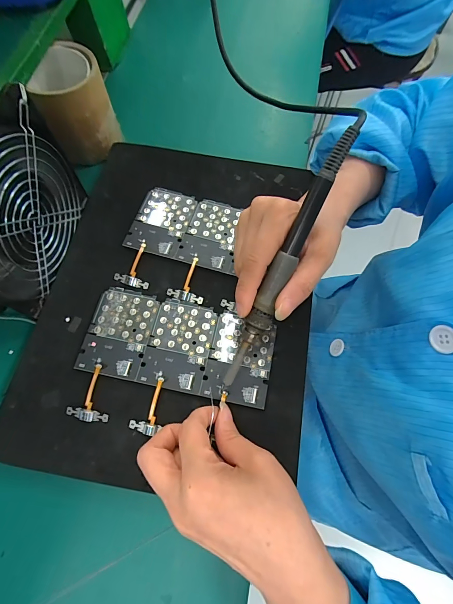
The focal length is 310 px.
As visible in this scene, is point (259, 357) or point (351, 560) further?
point (259, 357)

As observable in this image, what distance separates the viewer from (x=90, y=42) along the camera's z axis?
0.430 metres

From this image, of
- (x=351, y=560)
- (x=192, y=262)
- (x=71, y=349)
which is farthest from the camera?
(x=192, y=262)

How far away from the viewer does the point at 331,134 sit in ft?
0.996

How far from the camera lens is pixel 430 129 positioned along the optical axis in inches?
11.31

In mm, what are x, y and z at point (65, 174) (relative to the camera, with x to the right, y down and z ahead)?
(-154, -122, 303)

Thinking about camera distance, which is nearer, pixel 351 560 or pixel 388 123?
pixel 351 560

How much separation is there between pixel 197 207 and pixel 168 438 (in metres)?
0.229

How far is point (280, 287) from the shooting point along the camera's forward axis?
226mm

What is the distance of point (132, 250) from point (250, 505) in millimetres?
244

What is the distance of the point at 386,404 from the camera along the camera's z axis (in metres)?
0.253

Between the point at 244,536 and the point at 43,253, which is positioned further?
the point at 43,253

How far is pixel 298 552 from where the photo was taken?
0.176m

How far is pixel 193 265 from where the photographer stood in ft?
1.018

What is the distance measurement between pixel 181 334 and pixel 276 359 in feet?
0.292

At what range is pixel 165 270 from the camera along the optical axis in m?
0.311

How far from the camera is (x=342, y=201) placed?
276 mm

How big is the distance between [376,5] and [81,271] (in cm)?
81.8

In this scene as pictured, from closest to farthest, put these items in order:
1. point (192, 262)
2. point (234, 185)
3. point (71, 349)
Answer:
point (71, 349) < point (192, 262) < point (234, 185)

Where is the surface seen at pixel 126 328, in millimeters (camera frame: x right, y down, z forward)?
(-90, 24, 286)

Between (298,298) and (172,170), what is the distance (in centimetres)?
23.7

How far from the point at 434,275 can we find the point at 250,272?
14.4cm

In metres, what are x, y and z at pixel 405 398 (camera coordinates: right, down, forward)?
(0.136, 0.073, 0.236)
